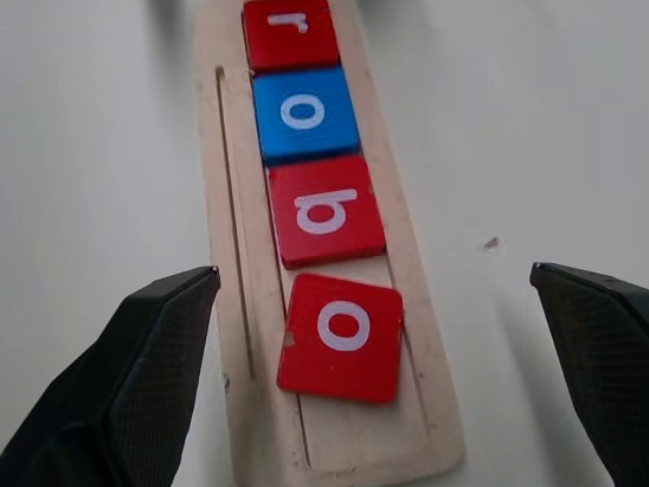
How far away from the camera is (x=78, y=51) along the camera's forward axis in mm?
155

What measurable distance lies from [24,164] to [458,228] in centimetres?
13.3

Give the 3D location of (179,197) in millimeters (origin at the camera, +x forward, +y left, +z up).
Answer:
(138, 43, 14)

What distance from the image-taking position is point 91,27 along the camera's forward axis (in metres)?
0.158

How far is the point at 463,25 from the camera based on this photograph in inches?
6.41

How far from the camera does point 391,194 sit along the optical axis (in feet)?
0.448

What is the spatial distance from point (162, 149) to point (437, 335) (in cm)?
9.8

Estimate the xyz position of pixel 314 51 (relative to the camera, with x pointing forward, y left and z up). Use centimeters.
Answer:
(14.5, 0.3, 6.0)

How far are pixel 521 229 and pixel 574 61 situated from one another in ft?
0.230

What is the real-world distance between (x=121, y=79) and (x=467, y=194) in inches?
4.59

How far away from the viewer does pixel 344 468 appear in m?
0.113

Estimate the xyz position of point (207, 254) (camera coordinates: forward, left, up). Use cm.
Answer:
(13.3, 3.3, -0.3)

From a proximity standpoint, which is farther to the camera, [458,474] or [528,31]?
[528,31]

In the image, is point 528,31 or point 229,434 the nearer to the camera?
point 229,434

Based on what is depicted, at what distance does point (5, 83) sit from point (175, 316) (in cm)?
12.6

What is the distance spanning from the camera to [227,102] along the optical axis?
0.472 feet

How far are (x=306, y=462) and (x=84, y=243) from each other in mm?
86

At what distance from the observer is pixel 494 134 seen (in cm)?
14.8

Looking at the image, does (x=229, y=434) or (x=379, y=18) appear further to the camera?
(x=379, y=18)

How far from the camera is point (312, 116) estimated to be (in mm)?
137

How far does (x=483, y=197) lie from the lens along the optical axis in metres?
0.141
